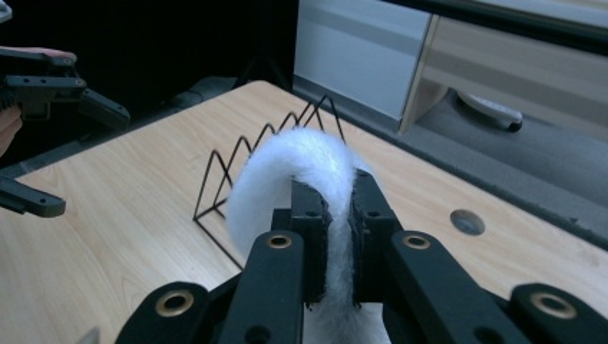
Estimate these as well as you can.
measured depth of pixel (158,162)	52.7 centimeters
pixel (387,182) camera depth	51.3 centimeters
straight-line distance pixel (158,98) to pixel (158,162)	132.1 centimeters
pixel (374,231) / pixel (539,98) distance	144.2 centimeters
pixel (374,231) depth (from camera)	7.8 centimeters
